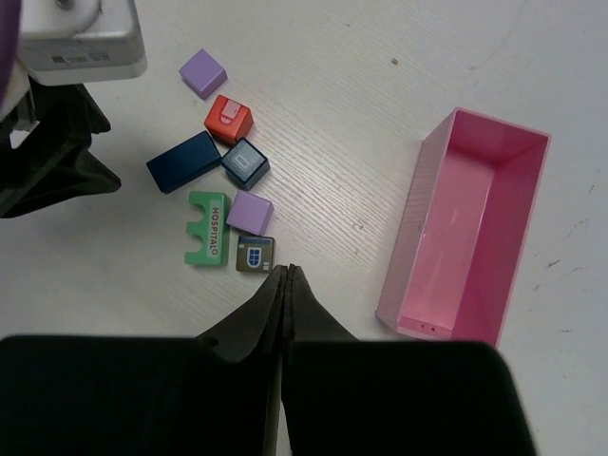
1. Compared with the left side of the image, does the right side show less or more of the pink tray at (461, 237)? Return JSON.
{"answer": "more"}
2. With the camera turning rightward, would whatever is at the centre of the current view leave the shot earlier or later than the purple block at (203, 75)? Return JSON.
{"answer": "later"}
